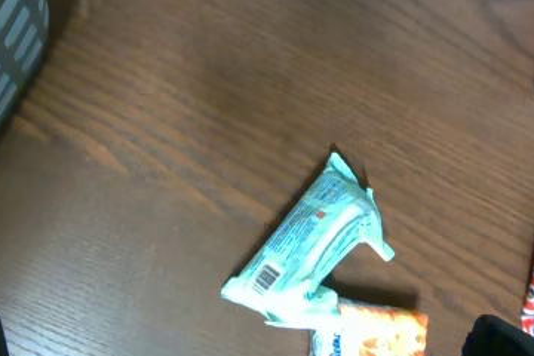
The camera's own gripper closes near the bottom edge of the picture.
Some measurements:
Operator: Tell me the distance between the camera and the packet @ (333, 221).
(1) 25.6 inches (2) 12.4 inches
Robot: (2)
Operator: Could you tell me how far to the left or right the packet @ (333, 221) is from the fingers?
(1) right: 2.6 inches (2) left: 2.6 inches
Robot: (1)
